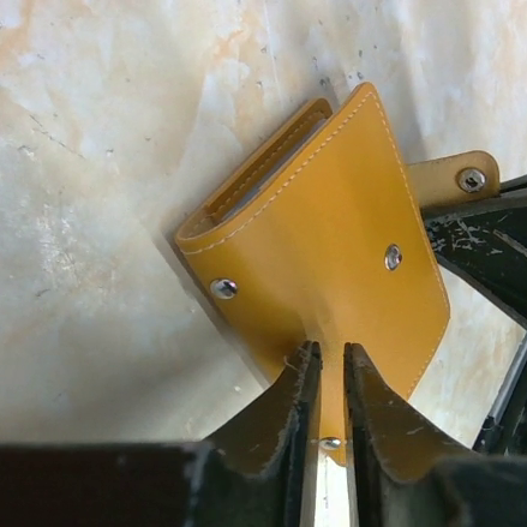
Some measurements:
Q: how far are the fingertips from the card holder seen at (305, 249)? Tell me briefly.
I'd put it at 3.1 centimetres.
